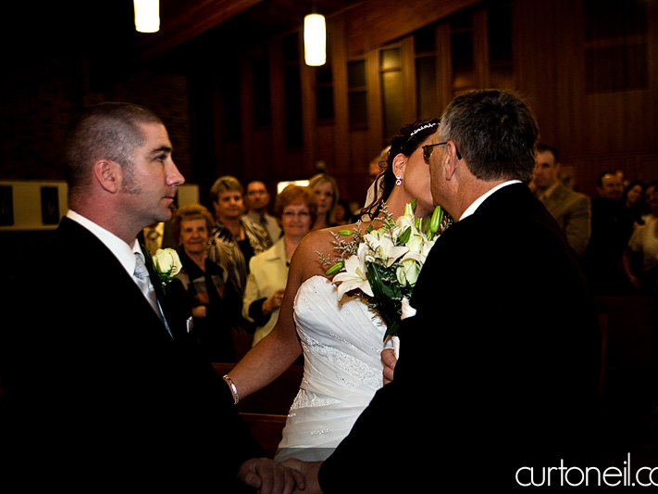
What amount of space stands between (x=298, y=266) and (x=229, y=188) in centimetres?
333

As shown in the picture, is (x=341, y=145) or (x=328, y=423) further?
(x=341, y=145)

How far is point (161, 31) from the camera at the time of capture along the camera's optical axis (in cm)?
1005

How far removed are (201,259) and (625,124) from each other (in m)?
9.87

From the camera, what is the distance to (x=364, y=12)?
12888 mm

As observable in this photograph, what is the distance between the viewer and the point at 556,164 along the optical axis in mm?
5453

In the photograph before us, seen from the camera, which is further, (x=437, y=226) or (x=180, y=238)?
(x=180, y=238)

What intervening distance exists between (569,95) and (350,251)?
11.3 m

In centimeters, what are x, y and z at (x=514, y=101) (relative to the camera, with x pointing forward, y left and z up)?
(159, -45, 35)

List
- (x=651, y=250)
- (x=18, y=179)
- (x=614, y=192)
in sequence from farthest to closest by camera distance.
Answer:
(x=18, y=179)
(x=614, y=192)
(x=651, y=250)

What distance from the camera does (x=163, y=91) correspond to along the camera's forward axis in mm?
12884

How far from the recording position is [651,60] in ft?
38.4

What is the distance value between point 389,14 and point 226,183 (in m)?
8.23

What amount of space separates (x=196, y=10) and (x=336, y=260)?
8753 millimetres

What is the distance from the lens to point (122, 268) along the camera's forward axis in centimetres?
158

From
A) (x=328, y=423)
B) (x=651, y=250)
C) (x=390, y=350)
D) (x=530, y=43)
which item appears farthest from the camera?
(x=530, y=43)

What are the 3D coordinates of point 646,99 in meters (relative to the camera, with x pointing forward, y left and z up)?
(11.81, -5.75, 2.66)

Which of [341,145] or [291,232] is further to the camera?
[341,145]

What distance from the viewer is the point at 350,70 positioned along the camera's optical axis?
13.3m

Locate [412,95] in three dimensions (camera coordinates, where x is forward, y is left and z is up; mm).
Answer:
(12846, -1630, 2951)

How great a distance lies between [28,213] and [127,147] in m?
8.33

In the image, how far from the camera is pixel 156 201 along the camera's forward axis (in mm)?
1731

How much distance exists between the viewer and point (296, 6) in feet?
40.8
